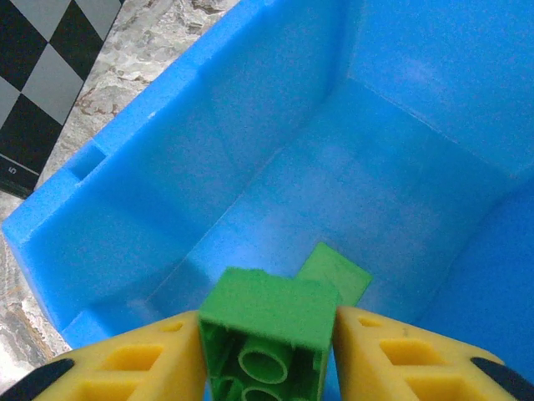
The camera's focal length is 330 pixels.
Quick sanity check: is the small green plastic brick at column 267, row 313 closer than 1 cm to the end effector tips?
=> no
